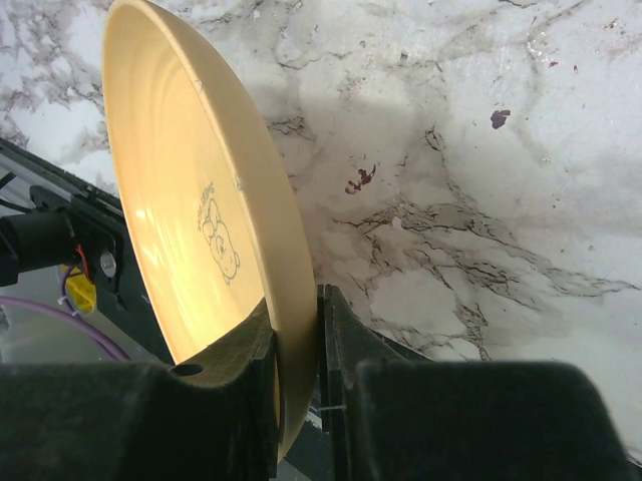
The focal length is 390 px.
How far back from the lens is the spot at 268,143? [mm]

The camera is 105 mm from the spot at 268,143.

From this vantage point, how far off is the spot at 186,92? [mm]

That's 172 mm.

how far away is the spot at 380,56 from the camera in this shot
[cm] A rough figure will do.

Its depth is about 22 cm.

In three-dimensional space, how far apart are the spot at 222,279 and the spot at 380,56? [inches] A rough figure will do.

~6 in

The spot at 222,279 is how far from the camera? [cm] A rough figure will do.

I'd say 20 cm.

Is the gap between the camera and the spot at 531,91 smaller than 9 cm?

no

